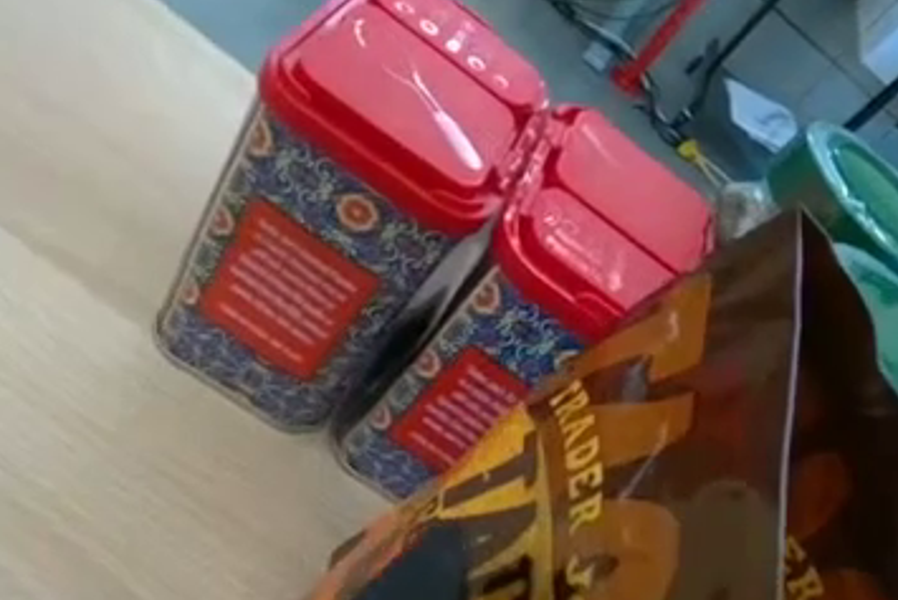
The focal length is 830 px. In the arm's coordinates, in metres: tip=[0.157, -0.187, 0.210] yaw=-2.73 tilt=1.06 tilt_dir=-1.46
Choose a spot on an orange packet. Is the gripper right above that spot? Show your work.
Orange packet: at (717, 467)
Going straight down, the gripper lands at: (541, 552)
Error right in the image ≈ -0.005 m, after correcting for the viewing angle (in raw pixels, the point is right of the landing spot)
Error up in the image ≈ -0.009 m, after correcting for the viewing angle (in raw pixels, the point is above the landing spot)
Image right, in the arm's axes = (cos(yaw), sin(yaw)) = (cos(-2.73), sin(-2.73)) = (-0.916, -0.400)
Image up, in the arm's axes = (-sin(yaw), cos(yaw)) = (0.400, -0.916)
Move = error right × image right + error up × image up = -0.005 × (-0.916, -0.400) + (-0.009) × (0.400, -0.916) = (0.001, 0.010) m
Goal = tip + move = (0.157, -0.187) + (0.001, 0.010) = (0.158, -0.177) m
Length of the move = √(0.001² + 0.010²) = 0.010 m
Lined up (within 0.02 m)? 0.010 < 0.02, so yes
